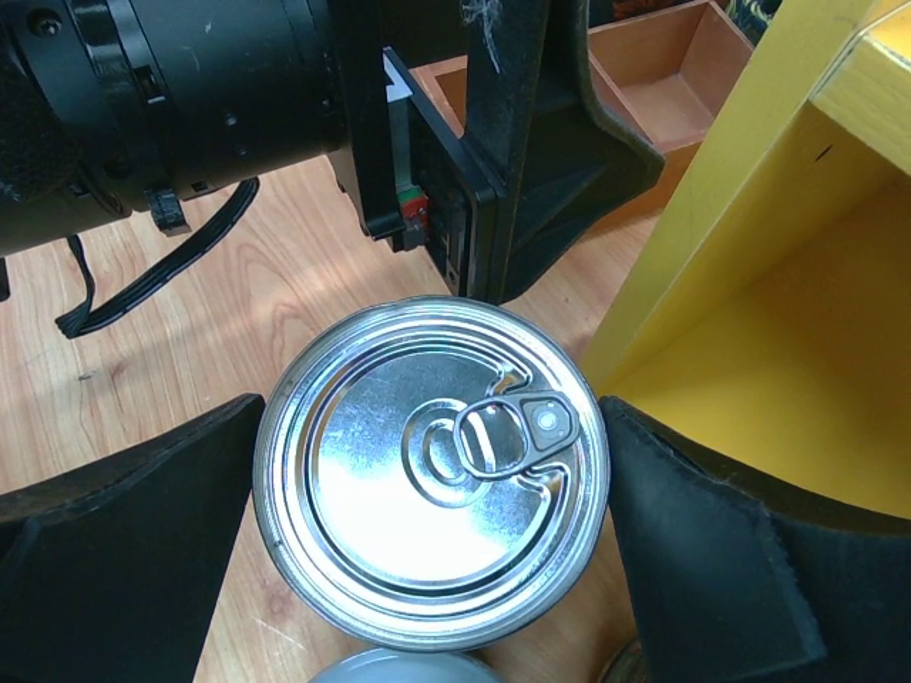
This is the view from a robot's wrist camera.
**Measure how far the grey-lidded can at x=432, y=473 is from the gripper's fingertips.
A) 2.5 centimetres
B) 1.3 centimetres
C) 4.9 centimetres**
A

